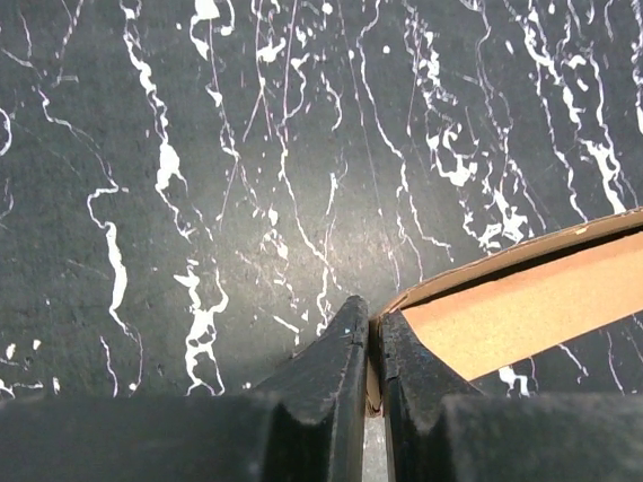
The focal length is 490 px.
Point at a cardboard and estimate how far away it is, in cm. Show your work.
Position in the image: (508, 306)
Endpoints: (577, 226), (615, 320)
Size in pixels = √((615 − 577)² + (320 − 226)²) = 101 px
Physical size ≈ 4.0 cm
Depth = focal length × physical size / size in pixels = 490 × 4.0 / 101 = 19.4 cm
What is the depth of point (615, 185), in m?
0.385
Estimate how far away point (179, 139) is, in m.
0.293
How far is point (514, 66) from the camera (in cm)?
37.5
